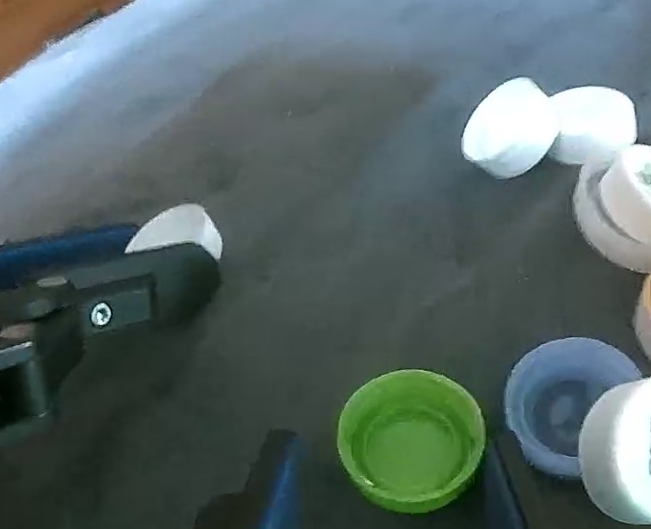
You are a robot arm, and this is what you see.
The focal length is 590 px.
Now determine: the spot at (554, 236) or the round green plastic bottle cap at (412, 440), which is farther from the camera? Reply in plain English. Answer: Between the spot at (554, 236) and the round green plastic bottle cap at (412, 440), the greater distance from the camera belongs to the spot at (554, 236).
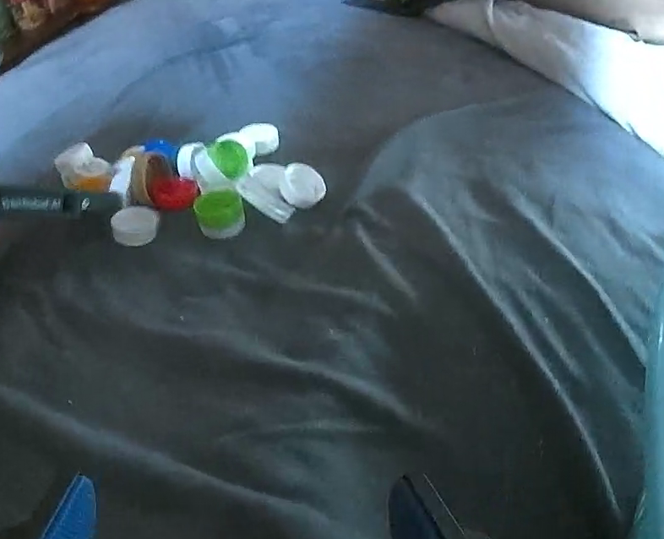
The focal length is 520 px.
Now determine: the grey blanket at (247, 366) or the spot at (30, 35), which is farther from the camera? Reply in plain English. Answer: Between the grey blanket at (247, 366) and the spot at (30, 35), the greater distance from the camera belongs to the spot at (30, 35).
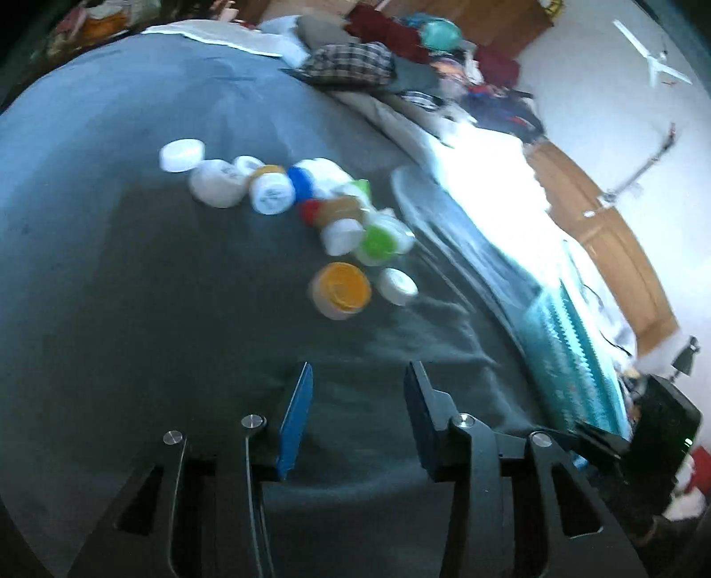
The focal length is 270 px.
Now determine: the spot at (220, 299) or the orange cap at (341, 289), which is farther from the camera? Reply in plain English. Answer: Between the spot at (220, 299) and the orange cap at (341, 289), the greater distance from the camera belongs to the orange cap at (341, 289).
